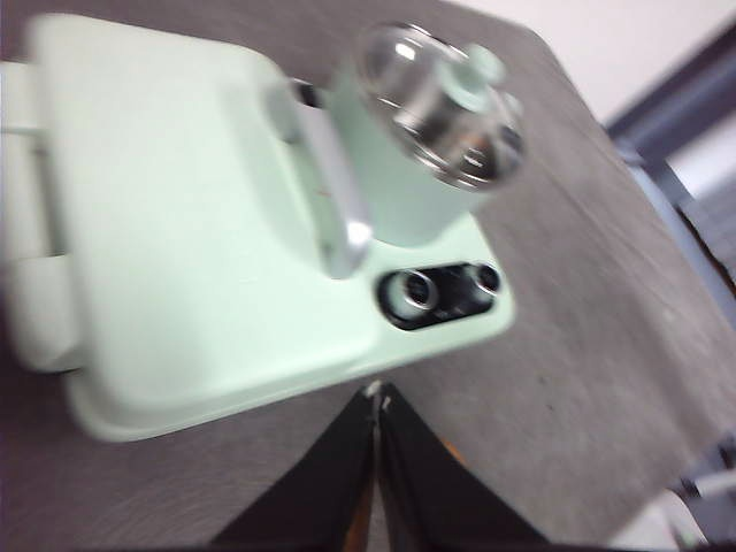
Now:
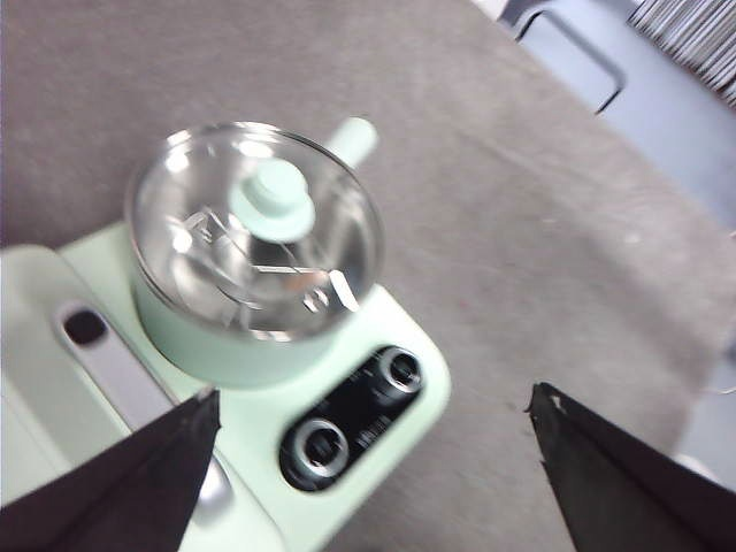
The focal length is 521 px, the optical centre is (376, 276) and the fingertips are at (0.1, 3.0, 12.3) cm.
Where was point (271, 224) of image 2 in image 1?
[460, 91]
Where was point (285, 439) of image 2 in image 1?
[385, 279]
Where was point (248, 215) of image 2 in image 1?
[445, 78]
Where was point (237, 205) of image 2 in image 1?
[441, 68]
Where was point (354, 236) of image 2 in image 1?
[491, 145]
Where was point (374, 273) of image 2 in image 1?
[505, 173]
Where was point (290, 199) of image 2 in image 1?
[487, 76]
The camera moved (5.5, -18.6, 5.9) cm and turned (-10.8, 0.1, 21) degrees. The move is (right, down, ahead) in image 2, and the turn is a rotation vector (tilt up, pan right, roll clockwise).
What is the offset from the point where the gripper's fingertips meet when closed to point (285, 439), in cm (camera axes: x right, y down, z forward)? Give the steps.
In image 1: (385, 279)
Lens distortion: small
Without the rotation = (385, 279) rotated by (10.8, -0.1, -21) degrees = (367, 179)
Parallax in y = 179 - 439 = -260 px
Pixels from centre = 179 - 276 = -97 px
Depth = (focal length * move down - pixels from centre * move ahead) / parallax = (521 * (-18.6) - (-97) * 5.9) / (-260) = (-9690.6 - (-572.3)) / (-260) = -9118.3 / (-260) = 35.1 cm
Right of the camera = (x - centre x) * depth / focal length = (285 - 376) * 35.1 / 521 = -6.1 cm
Down from the camera = (y - centre y) * depth / focal length = (439 - 276) * 35.1 / 521 = 11.0 cm
From the fingertips = (right, down, depth) - fingertips = (-6.1, 11.0, 35.1) - (0.1, 3.0, 12.3) = (-6.2, 8.0, 22.8) cm
Would the fingertips close on that exact spot? no
